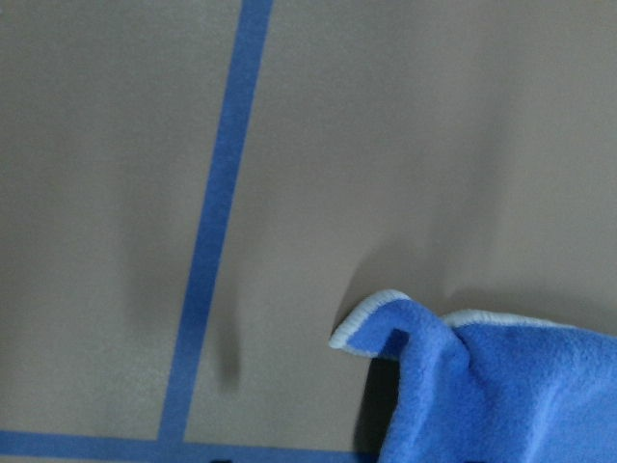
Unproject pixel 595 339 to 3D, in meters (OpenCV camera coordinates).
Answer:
(0.118, 0.045, 0.184)

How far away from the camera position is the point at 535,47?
0.176 metres

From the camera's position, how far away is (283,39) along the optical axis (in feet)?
0.513

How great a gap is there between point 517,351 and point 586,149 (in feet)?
0.300

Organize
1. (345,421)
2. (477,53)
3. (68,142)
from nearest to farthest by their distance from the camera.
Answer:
1. (68,142)
2. (477,53)
3. (345,421)

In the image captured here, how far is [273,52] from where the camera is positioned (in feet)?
0.513

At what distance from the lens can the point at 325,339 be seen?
18.2 cm

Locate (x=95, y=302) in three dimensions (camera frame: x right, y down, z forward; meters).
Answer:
(-0.077, 0.026, 0.160)

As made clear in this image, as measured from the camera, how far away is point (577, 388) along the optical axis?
7.23 inches

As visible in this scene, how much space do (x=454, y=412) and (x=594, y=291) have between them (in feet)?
0.294

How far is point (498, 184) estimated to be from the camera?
18.5cm

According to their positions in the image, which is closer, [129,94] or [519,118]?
[129,94]

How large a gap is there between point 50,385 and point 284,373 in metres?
0.087

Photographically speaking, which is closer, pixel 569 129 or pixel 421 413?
pixel 421 413

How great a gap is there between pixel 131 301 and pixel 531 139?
17.0 centimetres

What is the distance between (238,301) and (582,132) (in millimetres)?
160

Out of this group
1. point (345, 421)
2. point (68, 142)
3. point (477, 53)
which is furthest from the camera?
point (345, 421)

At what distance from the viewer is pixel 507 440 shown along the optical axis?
0.179 meters

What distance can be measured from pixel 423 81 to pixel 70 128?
0.415 ft

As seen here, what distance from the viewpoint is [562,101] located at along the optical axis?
183 mm

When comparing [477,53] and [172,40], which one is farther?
[477,53]

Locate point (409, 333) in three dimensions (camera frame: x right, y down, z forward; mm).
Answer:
(37, 39, 168)

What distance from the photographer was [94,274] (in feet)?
0.520
